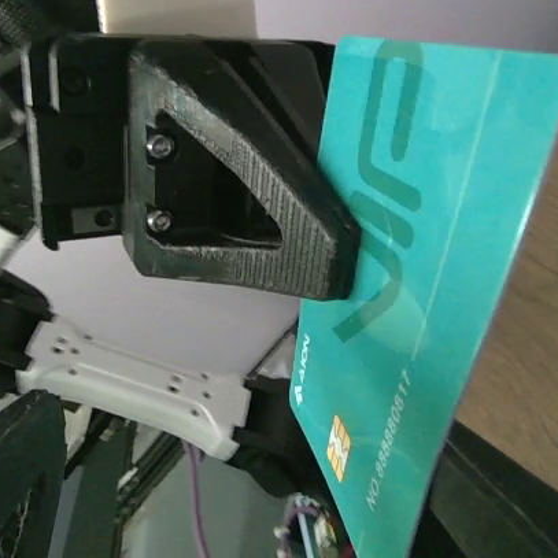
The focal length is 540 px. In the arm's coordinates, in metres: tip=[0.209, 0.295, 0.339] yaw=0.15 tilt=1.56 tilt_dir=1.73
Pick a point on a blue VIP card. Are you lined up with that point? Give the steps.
Blue VIP card: pixel (439, 136)
Going straight down, the gripper lands at: (344, 487)
Gap right in the picture ≈ 0.059 m
Gap up in the picture ≈ 0.003 m
Picture right, in the arm's axes = (cos(yaw), sin(yaw)) = (cos(0.15), sin(0.15)) = (0.989, 0.149)
Picture up, in the arm's axes = (-sin(yaw), cos(yaw)) = (-0.149, 0.989)
Move = gap right × picture right + gap up × picture up = 0.059 × (0.989, 0.149) + 0.003 × (-0.149, 0.989) = (0.058, 0.012) m
New position = tip + move = (0.209, 0.295) + (0.058, 0.012) = (0.267, 0.307) m
Length of the move = √(0.058² + 0.012²) = 0.059 m
Lined up (within 0.02 m)? 0.059 ≥ 0.02, so no
